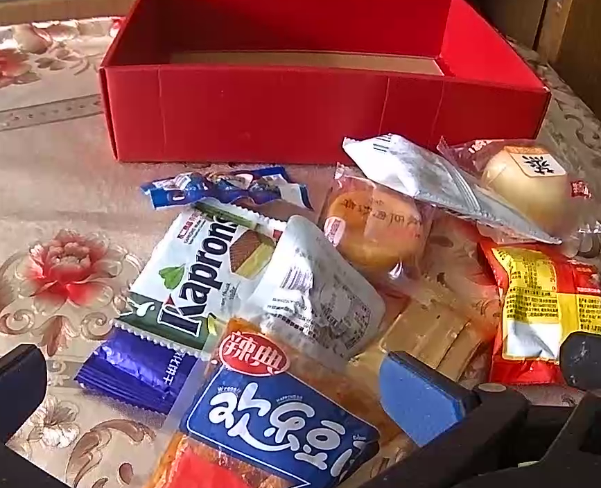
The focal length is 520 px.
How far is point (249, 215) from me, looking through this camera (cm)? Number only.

25.4

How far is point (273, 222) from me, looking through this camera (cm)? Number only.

25.5

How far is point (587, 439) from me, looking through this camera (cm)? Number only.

8.2

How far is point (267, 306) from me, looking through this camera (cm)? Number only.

21.4

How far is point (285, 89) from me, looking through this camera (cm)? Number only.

29.4

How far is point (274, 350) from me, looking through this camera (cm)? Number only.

19.1

